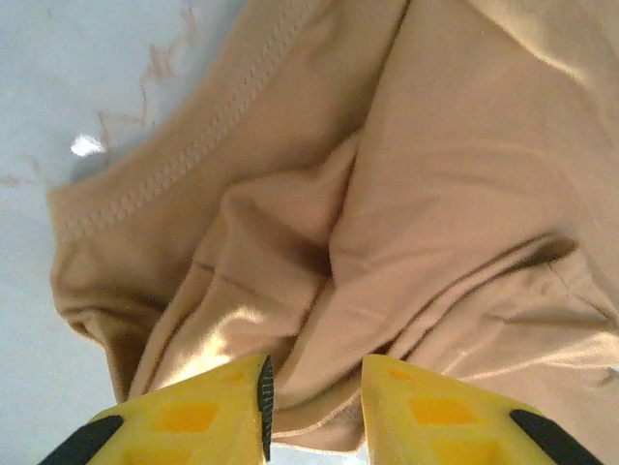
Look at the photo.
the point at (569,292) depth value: 13.1 cm
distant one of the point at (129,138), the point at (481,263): The point at (481,263)
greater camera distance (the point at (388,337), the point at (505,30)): The point at (388,337)
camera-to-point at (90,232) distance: 11.0 cm
